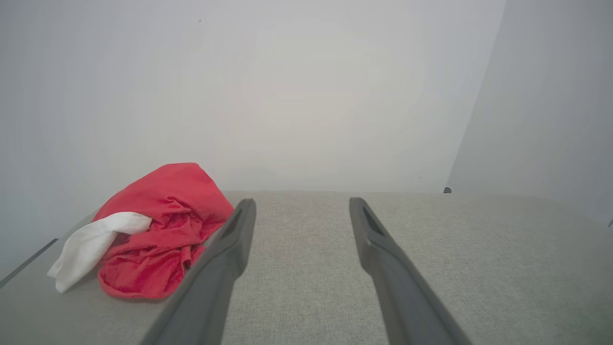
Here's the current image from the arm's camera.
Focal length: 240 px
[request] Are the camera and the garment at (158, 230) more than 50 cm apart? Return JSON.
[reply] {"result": false}
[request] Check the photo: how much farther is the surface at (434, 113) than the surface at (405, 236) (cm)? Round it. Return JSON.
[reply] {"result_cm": 33}
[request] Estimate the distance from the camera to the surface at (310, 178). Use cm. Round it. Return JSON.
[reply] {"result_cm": 75}
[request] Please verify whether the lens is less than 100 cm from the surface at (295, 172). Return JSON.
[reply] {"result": true}
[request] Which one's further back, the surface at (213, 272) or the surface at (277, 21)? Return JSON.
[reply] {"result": "surface at (277, 21)"}
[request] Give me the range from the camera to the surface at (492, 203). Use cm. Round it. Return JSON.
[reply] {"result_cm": 49}
